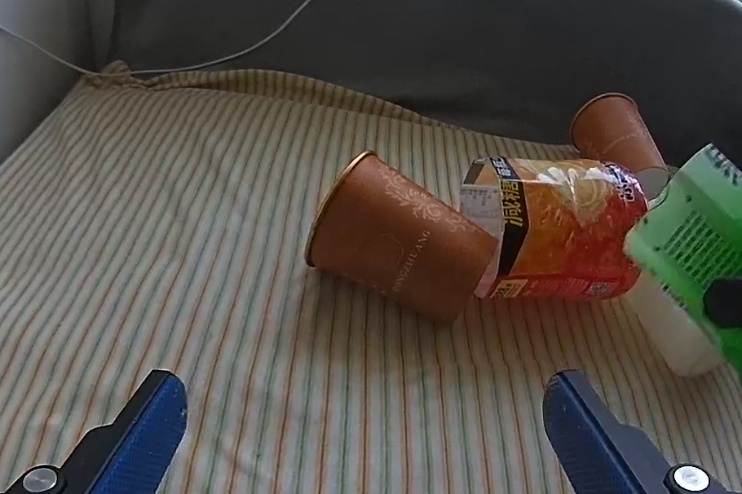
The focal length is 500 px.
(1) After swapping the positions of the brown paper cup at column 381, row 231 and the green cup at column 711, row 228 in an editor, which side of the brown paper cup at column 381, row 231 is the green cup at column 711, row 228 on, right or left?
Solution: left
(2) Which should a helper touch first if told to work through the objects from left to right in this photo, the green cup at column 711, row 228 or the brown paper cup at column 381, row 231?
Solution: the brown paper cup
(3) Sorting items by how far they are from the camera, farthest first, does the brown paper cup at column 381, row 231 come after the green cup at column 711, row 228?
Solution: no
